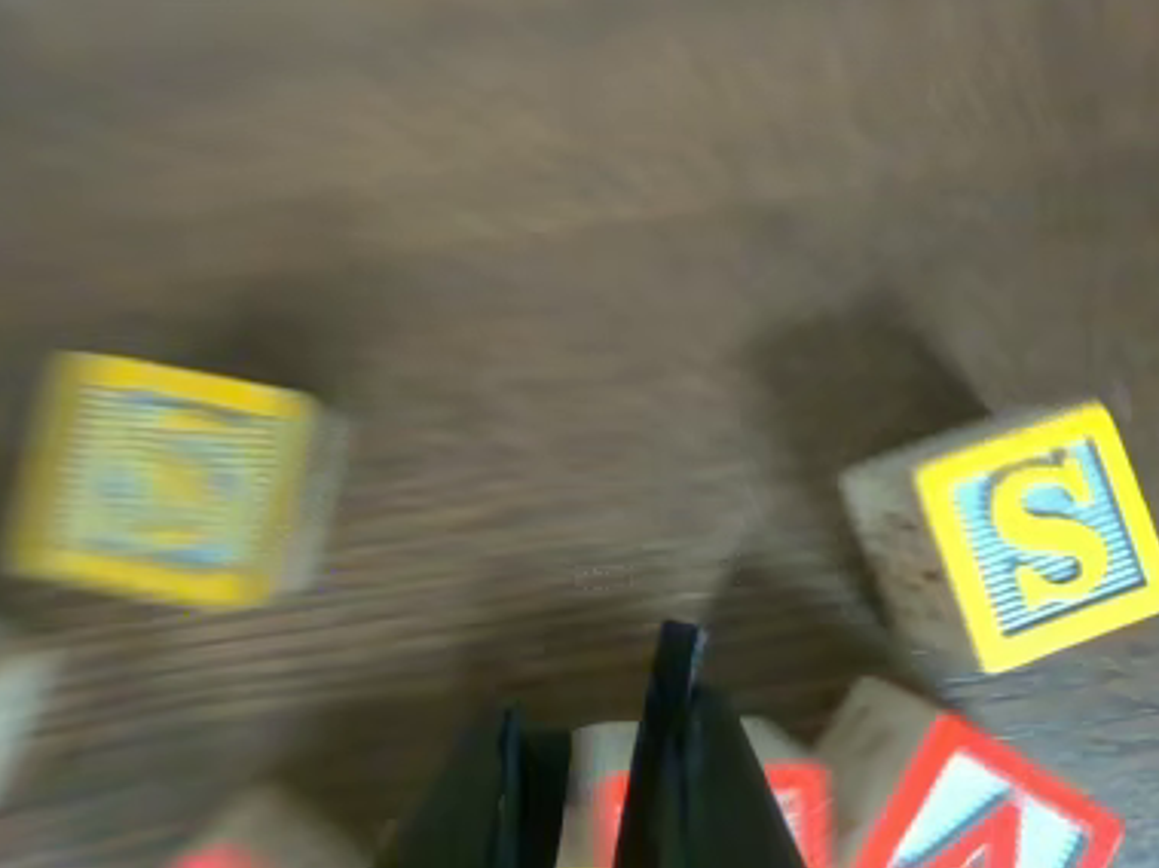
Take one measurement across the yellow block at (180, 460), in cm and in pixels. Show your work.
True size ≈ 3.1 cm
Opposite edges: (152, 600), (199, 370)
Size in the image = √((199 - 152)² + (600 - 370)²) = 235 px
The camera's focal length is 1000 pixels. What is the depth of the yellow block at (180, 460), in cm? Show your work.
Depth = focal length · true size / size in the image = 1000 · 3.1 / 235 = 13.2 cm
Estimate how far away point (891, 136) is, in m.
0.175
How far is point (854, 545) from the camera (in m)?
0.167
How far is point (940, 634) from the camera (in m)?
0.146
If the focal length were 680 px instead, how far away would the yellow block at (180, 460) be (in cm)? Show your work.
Depth = focal length · true size / size in the image = 680 · 3.1 / 235 = 9.0 cm
